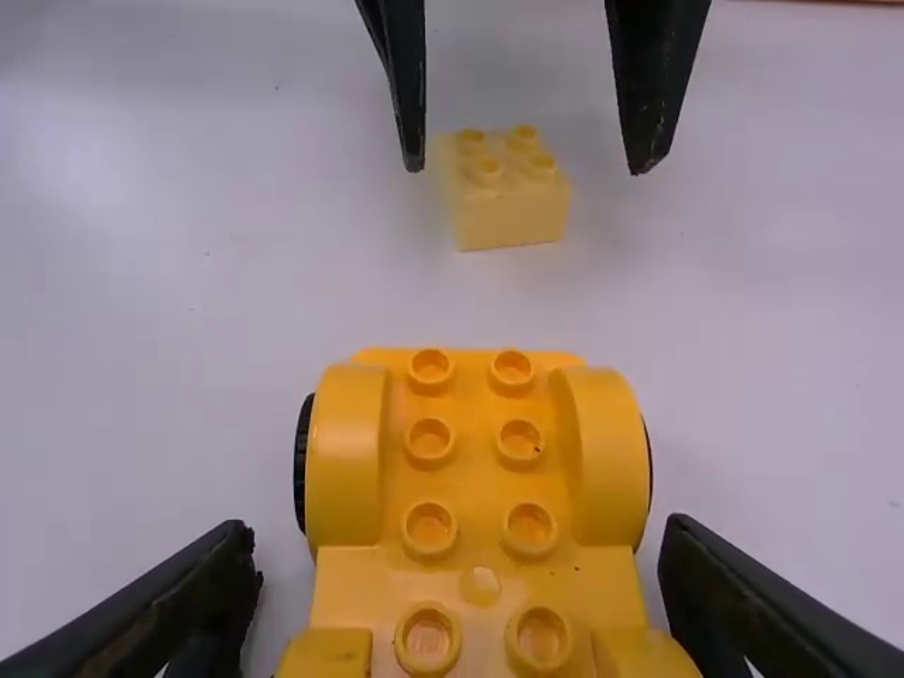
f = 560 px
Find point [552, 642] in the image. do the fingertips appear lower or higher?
The fingertips are higher in the image.
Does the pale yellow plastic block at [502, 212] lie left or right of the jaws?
Right, as far as I can tell.
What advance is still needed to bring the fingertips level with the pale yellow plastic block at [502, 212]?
I'd say 9.3 centimeters.
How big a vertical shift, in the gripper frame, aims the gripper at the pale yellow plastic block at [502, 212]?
Roughly 3.7 centimeters up.
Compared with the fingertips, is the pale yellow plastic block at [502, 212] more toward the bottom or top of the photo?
The pale yellow plastic block at [502, 212] is closer to the top edge than the fingertips.
